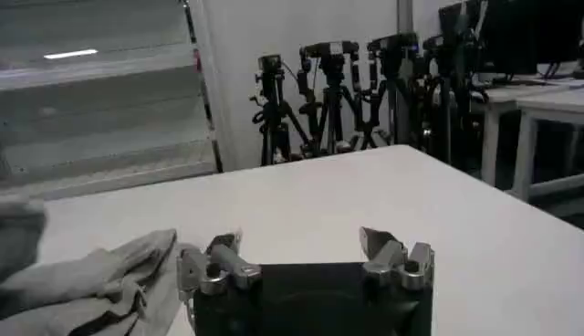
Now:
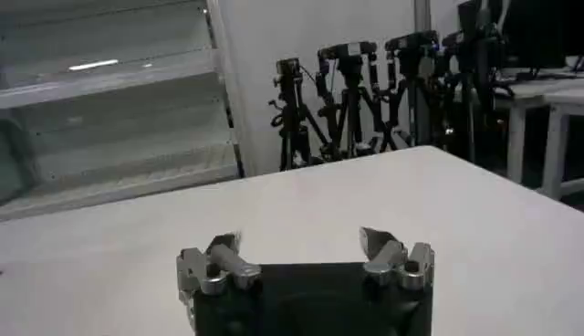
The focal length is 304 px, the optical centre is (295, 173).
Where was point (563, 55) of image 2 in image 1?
[535, 62]
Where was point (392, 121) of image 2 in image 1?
[373, 121]
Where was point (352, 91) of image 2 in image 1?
[334, 90]
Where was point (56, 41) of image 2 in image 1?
[25, 26]
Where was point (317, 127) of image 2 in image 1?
[297, 124]
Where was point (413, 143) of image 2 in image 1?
[393, 143]
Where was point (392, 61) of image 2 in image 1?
[374, 62]
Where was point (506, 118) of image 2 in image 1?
[482, 121]
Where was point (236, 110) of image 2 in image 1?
[216, 105]
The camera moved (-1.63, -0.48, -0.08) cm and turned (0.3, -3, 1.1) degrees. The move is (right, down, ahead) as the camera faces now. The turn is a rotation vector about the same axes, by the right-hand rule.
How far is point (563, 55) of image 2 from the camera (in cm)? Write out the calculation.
In image 1: (535, 62)
Lens distortion: small
With the camera's turn undone = (535, 62) rotated by (-0.3, 3, -1.1) degrees = (559, 54)
Shift in x = 559 - 563 = -4 px, too small to triangulate
Depth by eye ≈ 119.5 cm
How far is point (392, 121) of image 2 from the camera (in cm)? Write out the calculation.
In image 1: (373, 121)
Lens distortion: small
With the camera's turn undone = (373, 121) rotated by (-0.3, 3, -1.1) degrees = (389, 120)
Shift in x = 389 - 392 = -3 px, too small to triangulate
Depth by eye ≈ 140.9 cm
